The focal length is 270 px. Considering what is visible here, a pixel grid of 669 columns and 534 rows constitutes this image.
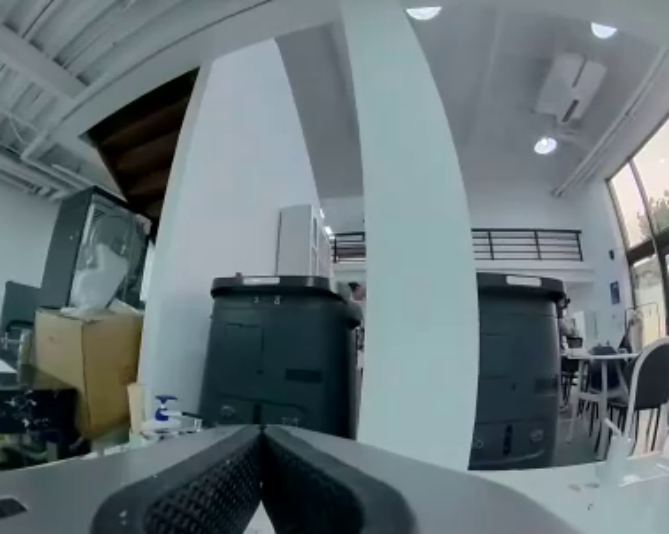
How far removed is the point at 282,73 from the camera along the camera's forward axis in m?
2.59

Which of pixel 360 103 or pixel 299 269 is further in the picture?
pixel 299 269

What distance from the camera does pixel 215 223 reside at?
1.27 metres

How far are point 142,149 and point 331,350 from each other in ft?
7.86

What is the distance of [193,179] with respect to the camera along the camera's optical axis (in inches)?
43.55

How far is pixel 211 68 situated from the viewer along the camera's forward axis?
1275 mm

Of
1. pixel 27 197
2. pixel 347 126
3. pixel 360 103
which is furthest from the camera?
pixel 347 126

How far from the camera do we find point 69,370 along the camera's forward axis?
0.62 metres

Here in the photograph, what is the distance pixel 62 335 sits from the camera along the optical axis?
65.0 cm

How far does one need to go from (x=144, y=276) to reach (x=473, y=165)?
5981mm

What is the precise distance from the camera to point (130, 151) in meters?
1.94

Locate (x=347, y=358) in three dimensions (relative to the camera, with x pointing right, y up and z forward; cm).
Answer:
(5.3, -31.1, 90.1)

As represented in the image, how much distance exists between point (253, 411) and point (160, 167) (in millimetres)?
2315

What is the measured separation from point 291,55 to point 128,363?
12.341 ft

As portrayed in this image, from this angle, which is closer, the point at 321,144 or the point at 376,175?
the point at 376,175

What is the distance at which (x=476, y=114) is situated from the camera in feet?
13.58

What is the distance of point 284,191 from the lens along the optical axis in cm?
237.7

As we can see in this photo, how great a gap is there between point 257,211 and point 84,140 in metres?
1.88

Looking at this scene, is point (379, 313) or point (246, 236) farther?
point (246, 236)

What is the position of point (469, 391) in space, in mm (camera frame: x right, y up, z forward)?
(256, -217, 454)

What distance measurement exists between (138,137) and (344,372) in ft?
8.06

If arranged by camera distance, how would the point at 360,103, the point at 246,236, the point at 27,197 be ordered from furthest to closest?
the point at 27,197
the point at 246,236
the point at 360,103

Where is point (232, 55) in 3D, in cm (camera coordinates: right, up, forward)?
(-60.7, 149.4, 152.4)
